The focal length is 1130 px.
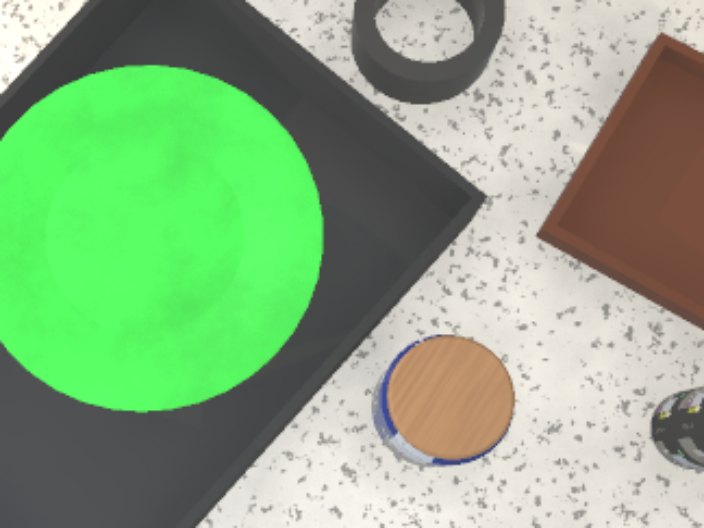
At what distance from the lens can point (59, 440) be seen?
79.6 centimetres

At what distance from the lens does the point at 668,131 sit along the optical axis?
0.86m

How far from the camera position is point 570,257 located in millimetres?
844

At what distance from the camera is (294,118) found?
2.792 ft

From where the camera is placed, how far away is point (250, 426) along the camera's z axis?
80.5cm

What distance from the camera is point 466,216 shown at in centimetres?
76.8

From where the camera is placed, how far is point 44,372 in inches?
29.52
